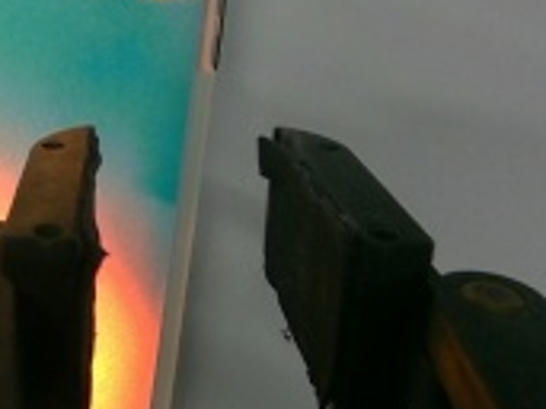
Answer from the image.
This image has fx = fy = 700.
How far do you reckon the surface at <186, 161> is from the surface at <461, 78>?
2 inches
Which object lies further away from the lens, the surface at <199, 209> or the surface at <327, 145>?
the surface at <199, 209>
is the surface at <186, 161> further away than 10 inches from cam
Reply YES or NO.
NO
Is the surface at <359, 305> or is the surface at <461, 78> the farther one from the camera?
the surface at <461, 78>
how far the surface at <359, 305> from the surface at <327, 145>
1 inch
